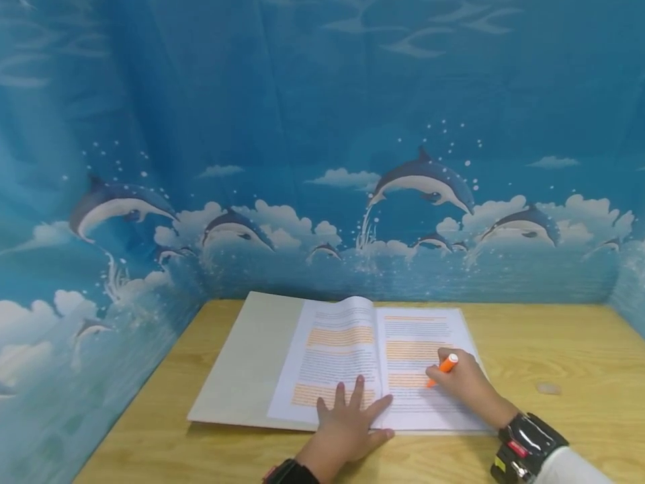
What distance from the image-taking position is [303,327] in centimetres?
68.3

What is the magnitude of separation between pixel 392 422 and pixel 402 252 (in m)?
0.343

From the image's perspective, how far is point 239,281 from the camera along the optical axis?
794 mm

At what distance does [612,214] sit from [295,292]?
68.8 centimetres

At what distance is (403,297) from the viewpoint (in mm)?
757

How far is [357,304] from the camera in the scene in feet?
2.389

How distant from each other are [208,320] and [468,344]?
59.5 cm

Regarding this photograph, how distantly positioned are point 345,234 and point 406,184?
6.64 inches

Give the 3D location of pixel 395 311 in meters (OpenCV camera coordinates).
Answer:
(0.172, 0.181, 0.737)

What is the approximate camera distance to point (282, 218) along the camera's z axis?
0.654 metres

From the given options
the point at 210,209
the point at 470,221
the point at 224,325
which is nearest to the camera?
the point at 470,221

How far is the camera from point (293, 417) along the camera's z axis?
531mm

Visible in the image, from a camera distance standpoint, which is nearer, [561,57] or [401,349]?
[561,57]

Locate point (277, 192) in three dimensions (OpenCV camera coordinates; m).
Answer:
(-0.084, -0.104, 0.624)

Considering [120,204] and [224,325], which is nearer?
[120,204]

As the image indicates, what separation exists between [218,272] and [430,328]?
0.506 m

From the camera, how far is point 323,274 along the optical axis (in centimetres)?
73.6

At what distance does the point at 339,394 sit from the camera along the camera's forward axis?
55.9 centimetres

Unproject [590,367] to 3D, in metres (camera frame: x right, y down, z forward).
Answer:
(0.511, 0.266, 0.553)

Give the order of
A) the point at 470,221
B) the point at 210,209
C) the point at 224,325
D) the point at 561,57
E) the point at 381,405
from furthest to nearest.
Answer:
1. the point at 224,325
2. the point at 210,209
3. the point at 470,221
4. the point at 381,405
5. the point at 561,57

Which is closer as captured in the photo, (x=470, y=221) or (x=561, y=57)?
(x=561, y=57)

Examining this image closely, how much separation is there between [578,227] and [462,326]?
32.1 centimetres

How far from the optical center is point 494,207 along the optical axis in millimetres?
566
